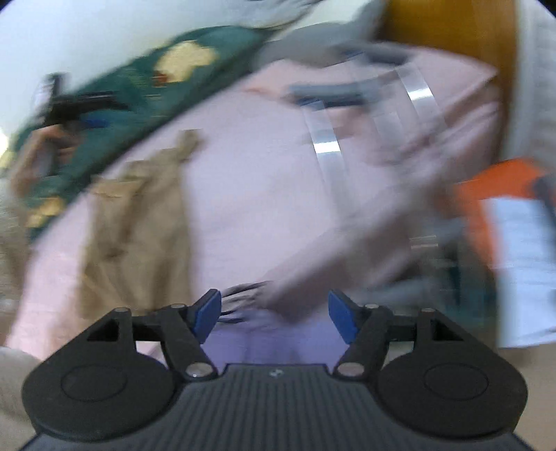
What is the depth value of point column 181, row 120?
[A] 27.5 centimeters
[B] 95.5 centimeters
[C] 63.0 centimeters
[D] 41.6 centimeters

B

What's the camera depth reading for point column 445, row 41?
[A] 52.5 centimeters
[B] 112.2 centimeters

A

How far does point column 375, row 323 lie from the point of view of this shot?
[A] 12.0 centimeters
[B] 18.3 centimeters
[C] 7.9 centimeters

C

